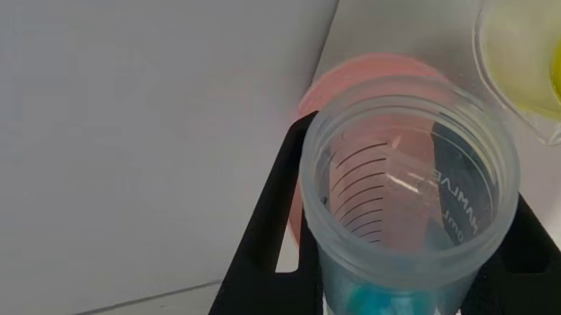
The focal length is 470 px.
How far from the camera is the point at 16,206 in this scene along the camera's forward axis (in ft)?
0.96

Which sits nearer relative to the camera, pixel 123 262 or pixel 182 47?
pixel 182 47

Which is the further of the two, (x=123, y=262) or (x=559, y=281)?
(x=123, y=262)

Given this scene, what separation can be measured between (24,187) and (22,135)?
33 millimetres

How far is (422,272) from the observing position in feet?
0.25

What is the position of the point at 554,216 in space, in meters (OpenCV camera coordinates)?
(0.170, 0.037, 0.270)

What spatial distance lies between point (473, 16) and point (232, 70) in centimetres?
17.5

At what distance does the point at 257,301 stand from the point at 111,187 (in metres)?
0.27

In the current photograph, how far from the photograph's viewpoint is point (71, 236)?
324 mm

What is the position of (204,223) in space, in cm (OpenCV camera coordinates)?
(-6.1, 5.4, 39.6)

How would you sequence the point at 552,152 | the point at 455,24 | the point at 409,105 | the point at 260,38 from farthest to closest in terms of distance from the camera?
the point at 260,38, the point at 455,24, the point at 552,152, the point at 409,105

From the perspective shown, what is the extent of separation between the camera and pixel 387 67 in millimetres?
268

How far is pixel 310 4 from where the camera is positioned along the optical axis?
367mm

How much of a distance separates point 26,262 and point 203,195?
12.5cm

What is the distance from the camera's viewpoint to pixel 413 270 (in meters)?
0.08

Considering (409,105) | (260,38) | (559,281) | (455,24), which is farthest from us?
(260,38)

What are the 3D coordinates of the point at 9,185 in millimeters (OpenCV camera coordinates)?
(-153, 16, 285)

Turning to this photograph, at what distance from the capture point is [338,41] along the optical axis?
1.266ft

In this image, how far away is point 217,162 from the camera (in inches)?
14.84

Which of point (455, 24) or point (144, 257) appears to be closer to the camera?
point (455, 24)

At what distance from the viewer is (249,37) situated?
0.34 metres

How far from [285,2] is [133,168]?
16.3 cm

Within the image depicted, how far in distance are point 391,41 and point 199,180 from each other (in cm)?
18.3
